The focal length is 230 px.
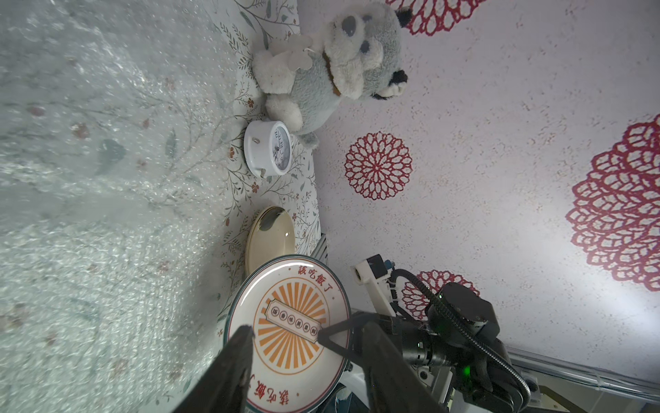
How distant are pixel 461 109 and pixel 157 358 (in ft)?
2.158

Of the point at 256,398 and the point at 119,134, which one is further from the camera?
the point at 256,398

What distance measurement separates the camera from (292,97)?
35.3cm

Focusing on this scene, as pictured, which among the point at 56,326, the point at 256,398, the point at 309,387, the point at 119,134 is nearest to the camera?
the point at 56,326

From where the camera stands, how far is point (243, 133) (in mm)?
365

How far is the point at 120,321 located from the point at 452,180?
650mm

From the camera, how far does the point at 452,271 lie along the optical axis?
0.659 metres

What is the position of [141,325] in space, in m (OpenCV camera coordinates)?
(-0.173, 0.114, 0.232)

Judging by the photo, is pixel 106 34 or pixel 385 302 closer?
pixel 106 34

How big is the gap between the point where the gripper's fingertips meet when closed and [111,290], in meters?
0.212

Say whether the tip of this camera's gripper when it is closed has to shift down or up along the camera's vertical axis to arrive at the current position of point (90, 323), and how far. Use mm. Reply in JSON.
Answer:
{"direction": "down", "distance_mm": 42}

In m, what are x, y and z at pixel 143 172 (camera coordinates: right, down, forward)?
(-0.166, -0.030, 0.225)

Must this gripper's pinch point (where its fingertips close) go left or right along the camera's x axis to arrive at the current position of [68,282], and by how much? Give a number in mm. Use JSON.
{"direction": "left", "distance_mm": 189}

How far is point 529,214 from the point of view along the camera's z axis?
0.528 m

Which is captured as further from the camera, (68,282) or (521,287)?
(521,287)

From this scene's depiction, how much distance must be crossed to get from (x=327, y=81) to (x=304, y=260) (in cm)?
25.4

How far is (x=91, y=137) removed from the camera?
7.29 inches

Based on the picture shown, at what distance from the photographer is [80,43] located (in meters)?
0.175

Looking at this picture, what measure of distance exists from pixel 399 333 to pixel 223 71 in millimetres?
411

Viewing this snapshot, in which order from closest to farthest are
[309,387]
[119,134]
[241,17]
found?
[119,134] → [309,387] → [241,17]

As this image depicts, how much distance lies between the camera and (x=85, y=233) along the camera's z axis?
0.185 meters

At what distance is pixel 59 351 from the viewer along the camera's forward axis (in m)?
0.174

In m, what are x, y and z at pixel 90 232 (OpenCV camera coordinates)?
(-0.182, 0.022, 0.188)

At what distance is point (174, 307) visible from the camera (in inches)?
10.52

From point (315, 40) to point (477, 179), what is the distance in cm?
46.9

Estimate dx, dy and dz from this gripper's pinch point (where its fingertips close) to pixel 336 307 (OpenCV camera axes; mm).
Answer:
(33, 95, 253)

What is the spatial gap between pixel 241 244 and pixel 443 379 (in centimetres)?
34.7
